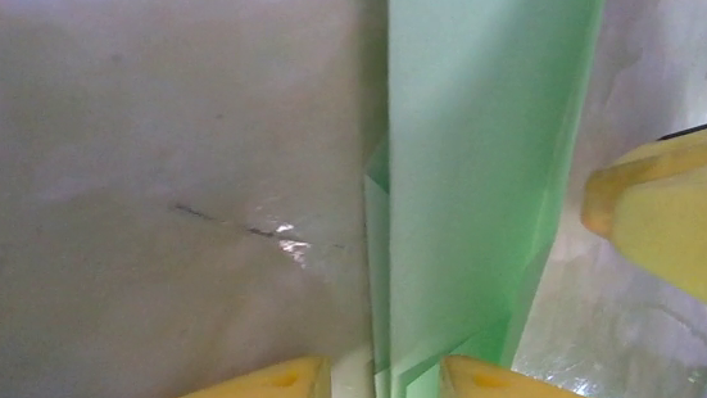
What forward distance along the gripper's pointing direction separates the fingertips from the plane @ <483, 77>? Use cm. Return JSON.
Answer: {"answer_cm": 4.3}
